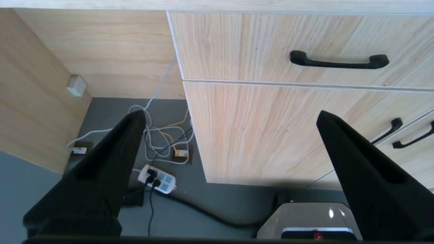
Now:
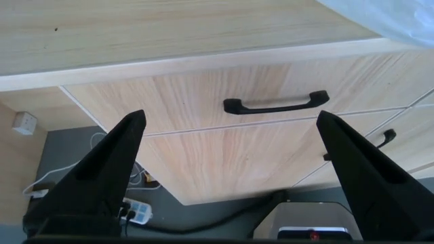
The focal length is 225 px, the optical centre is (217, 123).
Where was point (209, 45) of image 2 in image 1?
out of view
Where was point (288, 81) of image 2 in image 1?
[355, 38]
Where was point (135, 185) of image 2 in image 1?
[164, 157]
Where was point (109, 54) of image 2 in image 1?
out of view
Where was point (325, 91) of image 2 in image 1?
[385, 56]
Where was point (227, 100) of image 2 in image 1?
[294, 52]
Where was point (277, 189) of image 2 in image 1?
[301, 180]
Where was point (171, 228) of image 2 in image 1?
[192, 202]
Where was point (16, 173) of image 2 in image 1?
[64, 128]
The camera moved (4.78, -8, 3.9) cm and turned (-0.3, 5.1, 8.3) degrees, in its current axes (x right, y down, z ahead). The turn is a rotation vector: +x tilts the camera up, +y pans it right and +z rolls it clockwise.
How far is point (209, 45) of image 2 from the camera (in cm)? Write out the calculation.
Match in image 1: out of view, so can't triangulate
Depth by eye ≈ 19.1 cm
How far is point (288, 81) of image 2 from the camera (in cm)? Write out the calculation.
Match in image 1: (355, 38)
Lens distortion: small
Corrected for the turn = (355, 38) rotated by (0.3, -5.1, -8.3) degrees = (316, 24)
Parallax in y = 24 - 81 = -57 px
Pixels from centre = 24 - 123 = -99 px
Depth = (focal length * move down - pixels from centre * move ahead) / parallax = (225 * (-8) - (-99) * 3.9) / (-57) = (-1800 - (-386.1)) / (-57) = -1413.9 / (-57) = 24.8 cm
